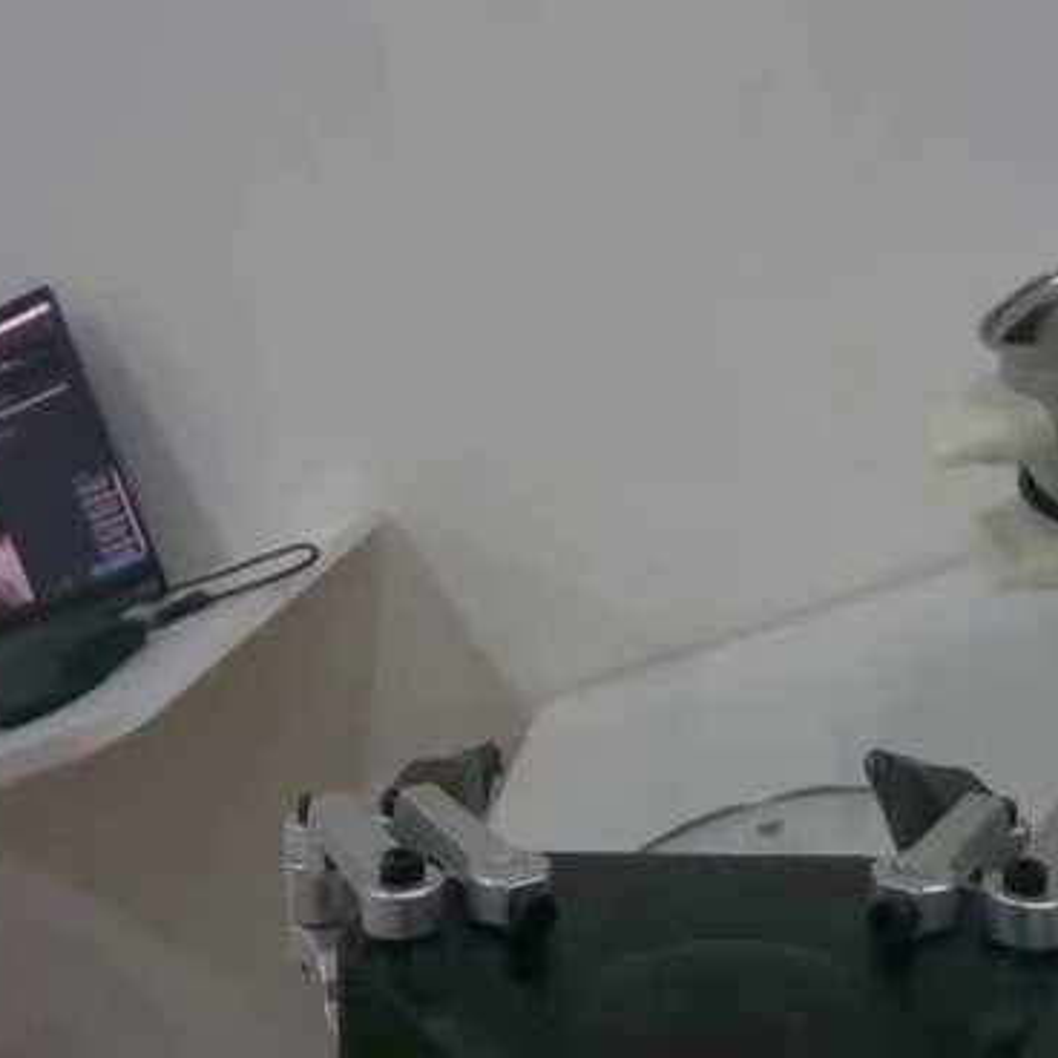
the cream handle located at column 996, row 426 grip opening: 44 millimetres
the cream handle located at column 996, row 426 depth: 368 millimetres
